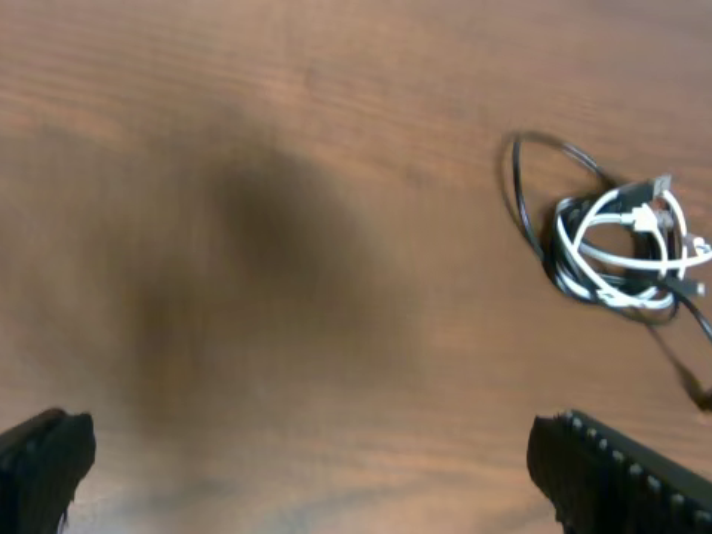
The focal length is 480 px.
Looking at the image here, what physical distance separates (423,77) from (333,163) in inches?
4.08

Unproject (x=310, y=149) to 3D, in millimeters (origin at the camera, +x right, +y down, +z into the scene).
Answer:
(-29, -74, 303)

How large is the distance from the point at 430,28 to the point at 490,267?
0.188 m

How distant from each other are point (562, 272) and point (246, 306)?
203mm

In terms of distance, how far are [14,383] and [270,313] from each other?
0.422ft

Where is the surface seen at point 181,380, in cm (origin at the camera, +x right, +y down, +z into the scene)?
(-8.9, 5.8, 23.8)

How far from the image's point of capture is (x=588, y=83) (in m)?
0.398

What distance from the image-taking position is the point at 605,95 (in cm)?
39.9

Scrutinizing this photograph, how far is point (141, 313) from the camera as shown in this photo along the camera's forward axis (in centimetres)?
24.2

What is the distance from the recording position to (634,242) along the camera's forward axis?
0.357m

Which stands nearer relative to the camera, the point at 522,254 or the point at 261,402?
the point at 261,402

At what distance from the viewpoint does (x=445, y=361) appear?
28.6 centimetres

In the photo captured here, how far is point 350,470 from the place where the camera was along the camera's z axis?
0.822 feet

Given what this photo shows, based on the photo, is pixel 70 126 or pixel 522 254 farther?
pixel 522 254

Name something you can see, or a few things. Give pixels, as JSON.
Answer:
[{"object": "white cord", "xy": [622, 244]}, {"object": "black cord", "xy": [518, 187]}]

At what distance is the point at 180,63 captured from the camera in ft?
0.967

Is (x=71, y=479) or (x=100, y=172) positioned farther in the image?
(x=100, y=172)

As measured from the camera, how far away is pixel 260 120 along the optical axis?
299mm
